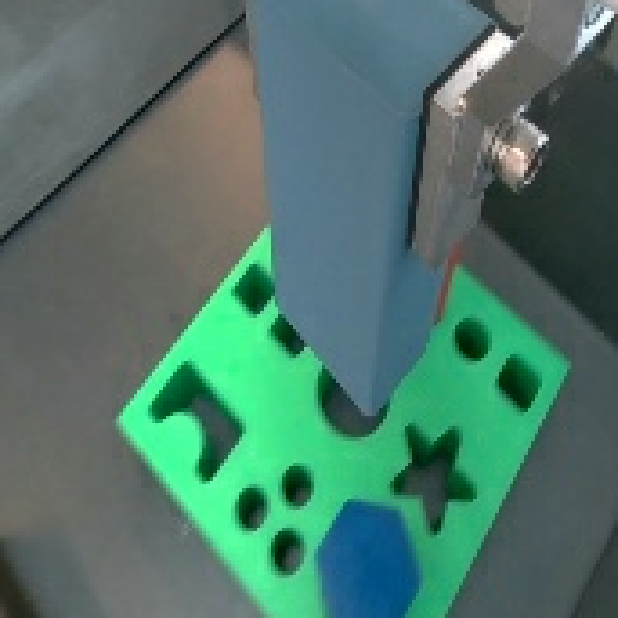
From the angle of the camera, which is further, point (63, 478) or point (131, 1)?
point (131, 1)

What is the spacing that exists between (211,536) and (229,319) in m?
0.12

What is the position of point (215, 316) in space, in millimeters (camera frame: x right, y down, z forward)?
(-70, 3, 427)

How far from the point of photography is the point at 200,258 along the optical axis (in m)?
0.50

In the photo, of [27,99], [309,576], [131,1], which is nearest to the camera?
[309,576]

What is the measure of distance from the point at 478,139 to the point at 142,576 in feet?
1.27

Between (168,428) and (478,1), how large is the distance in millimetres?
330

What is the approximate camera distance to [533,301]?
1.544ft

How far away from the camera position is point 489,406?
394 millimetres

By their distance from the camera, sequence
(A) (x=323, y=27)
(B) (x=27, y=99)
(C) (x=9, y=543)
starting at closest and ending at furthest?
(A) (x=323, y=27), (C) (x=9, y=543), (B) (x=27, y=99)

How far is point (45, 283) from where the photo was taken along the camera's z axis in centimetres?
50.1

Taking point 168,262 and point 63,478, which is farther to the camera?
point 168,262

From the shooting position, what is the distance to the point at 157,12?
0.55 metres

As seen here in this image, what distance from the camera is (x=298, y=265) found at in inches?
7.01

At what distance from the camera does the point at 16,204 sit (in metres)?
0.51

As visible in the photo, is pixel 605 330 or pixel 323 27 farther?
pixel 605 330

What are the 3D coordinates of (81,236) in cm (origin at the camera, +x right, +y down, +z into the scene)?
(-20.5, -5.0, 51.5)

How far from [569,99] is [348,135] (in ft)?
1.11

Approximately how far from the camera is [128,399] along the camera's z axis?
0.46 m

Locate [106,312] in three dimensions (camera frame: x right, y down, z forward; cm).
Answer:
(-17.2, 0.2, 49.0)

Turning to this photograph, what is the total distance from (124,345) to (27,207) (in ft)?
0.47

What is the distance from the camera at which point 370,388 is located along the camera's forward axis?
7.09 inches

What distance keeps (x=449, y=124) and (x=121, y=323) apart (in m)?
0.42
